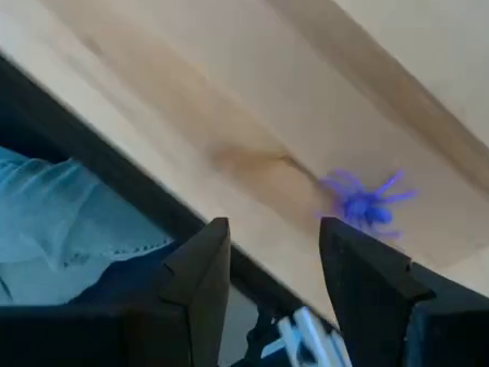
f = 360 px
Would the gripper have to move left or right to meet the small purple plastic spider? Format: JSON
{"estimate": "right"}

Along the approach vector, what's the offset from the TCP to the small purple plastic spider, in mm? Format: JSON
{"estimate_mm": 19}

